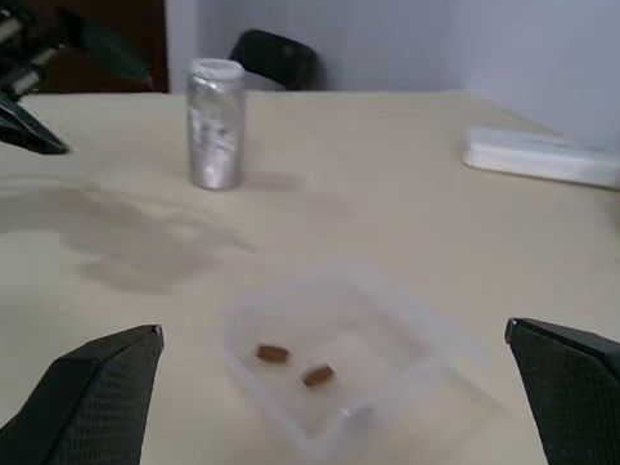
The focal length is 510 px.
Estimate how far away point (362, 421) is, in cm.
27.0
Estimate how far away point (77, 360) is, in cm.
7.6
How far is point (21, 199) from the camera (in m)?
0.424
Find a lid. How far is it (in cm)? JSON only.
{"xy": [207, 68], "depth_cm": 43.3}
